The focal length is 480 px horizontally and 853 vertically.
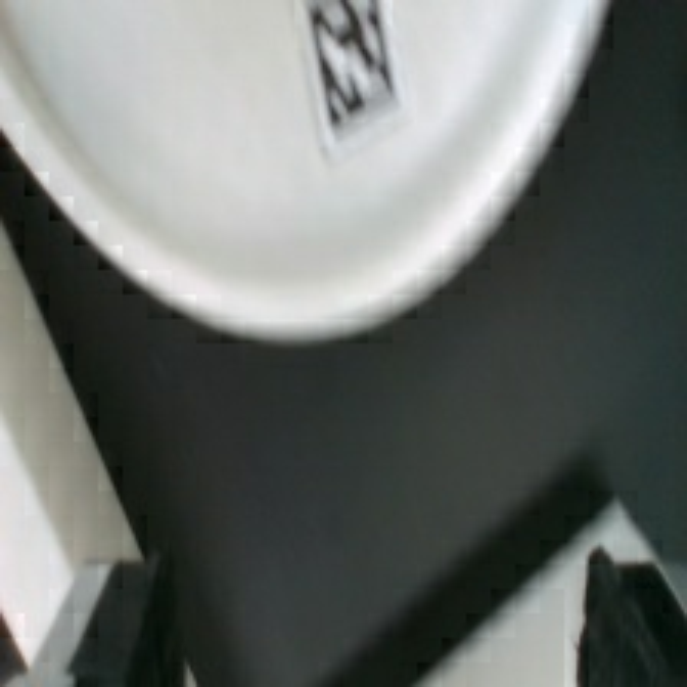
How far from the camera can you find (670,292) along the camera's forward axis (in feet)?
0.640

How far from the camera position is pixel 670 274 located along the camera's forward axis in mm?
194

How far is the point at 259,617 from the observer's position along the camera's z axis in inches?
7.84

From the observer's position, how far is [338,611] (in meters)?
0.201

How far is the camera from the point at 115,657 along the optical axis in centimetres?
6.8
